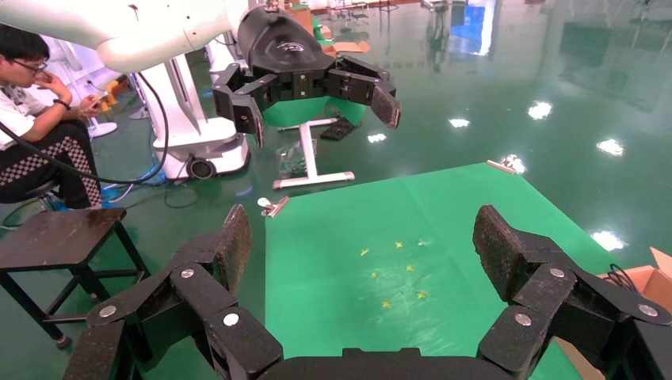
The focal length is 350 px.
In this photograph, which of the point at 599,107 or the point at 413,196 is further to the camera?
the point at 599,107

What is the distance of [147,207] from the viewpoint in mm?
2295

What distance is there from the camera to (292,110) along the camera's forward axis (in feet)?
6.19

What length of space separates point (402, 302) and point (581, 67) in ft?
12.45

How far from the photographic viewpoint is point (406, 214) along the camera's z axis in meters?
0.74

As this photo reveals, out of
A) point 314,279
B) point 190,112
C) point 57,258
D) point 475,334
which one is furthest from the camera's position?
point 190,112

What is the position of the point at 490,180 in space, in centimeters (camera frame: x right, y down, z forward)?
(36.4, -3.1, 82.5)

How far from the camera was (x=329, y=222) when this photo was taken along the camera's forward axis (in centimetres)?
74.2

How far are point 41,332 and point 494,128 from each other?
2846 millimetres

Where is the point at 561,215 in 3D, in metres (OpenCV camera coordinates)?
(0.458, 0.045, 0.704)

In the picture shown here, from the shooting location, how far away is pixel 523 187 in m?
0.80

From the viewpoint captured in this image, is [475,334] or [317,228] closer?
[475,334]

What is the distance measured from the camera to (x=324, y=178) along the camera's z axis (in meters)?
2.31

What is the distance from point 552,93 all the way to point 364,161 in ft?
5.83

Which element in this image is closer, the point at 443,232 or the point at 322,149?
the point at 443,232

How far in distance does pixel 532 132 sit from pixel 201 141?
2.29 m

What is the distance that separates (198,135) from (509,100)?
2.46m

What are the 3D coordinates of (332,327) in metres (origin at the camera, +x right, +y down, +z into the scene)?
(-0.009, 0.203, 0.524)

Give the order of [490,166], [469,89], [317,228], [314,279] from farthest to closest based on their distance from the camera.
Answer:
[469,89] → [490,166] → [317,228] → [314,279]

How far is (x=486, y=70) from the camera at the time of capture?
3.48 m

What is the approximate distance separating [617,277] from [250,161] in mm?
2547

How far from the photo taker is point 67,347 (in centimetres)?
146.6

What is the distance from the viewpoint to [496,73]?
132.64 inches
